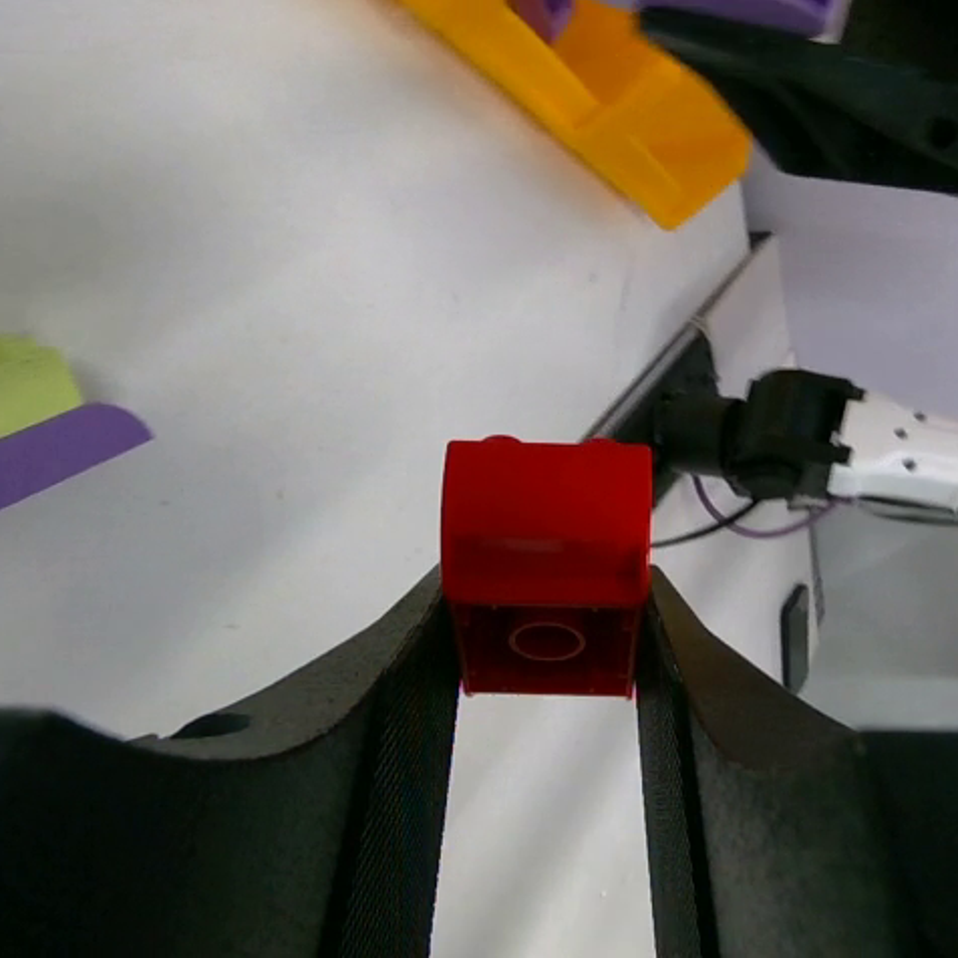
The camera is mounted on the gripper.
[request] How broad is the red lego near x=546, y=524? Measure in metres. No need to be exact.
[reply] 0.03 m
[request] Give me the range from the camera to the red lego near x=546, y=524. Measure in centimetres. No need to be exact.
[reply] 11 cm
